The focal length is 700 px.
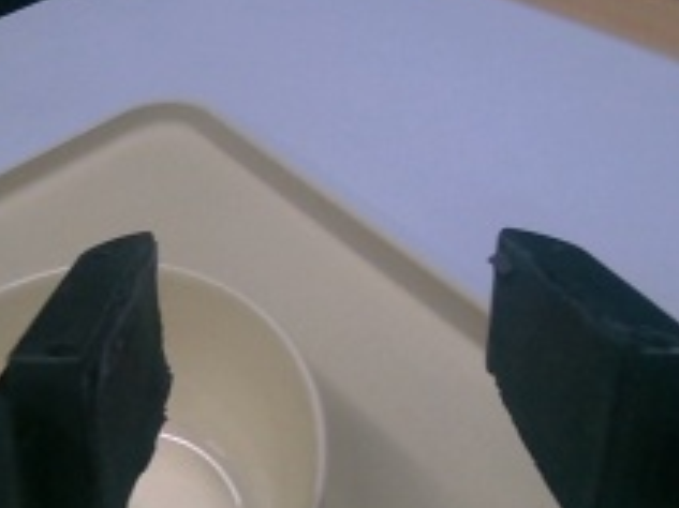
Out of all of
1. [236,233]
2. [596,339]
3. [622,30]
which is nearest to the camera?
[596,339]

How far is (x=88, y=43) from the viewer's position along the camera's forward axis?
41.3cm

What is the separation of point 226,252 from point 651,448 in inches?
8.81

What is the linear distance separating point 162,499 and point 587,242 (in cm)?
18.5

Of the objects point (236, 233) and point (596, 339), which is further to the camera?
point (236, 233)

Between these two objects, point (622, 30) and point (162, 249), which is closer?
point (162, 249)

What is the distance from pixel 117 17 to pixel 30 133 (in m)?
0.123

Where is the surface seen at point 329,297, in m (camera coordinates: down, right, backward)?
(0.016, -0.004, -0.267)

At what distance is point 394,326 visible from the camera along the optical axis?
0.842ft

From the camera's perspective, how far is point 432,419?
0.231 m

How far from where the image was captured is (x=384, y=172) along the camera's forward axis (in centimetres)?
31.9

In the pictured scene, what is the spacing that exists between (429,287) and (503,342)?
160 mm

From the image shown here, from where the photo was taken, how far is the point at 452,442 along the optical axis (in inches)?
8.85

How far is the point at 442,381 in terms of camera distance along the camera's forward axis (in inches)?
9.45

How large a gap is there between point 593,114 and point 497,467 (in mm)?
191

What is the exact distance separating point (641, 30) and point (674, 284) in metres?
0.209

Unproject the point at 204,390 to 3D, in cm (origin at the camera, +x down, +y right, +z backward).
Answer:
(4.5, -4.5, -22.8)

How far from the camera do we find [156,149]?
0.334 m

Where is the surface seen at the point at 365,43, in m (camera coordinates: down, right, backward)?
(-0.118, 0.014, -0.394)

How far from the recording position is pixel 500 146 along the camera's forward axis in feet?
1.072

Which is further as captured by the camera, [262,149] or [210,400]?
[262,149]

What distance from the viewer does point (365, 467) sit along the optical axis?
0.720ft

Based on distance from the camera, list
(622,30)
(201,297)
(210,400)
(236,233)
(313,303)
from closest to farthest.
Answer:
(201,297) → (210,400) → (313,303) → (236,233) → (622,30)
